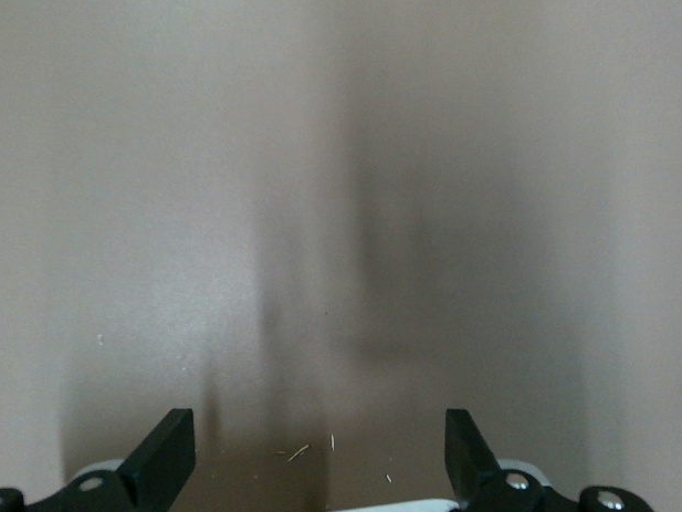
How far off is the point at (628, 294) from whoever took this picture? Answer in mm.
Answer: That's 310 mm.
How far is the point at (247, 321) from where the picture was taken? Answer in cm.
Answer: It's 28.7 cm away.
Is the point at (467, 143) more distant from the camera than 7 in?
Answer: yes
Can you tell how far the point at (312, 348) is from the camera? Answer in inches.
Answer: About 11.4 in.
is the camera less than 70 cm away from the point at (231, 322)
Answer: yes
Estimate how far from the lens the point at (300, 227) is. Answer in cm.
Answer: About 29.1 cm from the camera.
